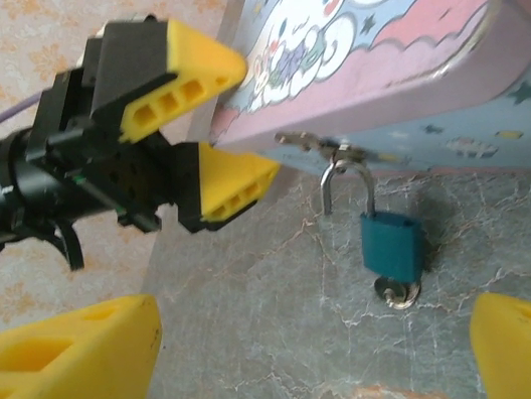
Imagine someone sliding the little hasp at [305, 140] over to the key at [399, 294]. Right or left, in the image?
Right

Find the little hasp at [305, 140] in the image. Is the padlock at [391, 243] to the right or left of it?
Right

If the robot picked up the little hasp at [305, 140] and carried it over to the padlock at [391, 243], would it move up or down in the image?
Down

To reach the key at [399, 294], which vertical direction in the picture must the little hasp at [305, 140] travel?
Down

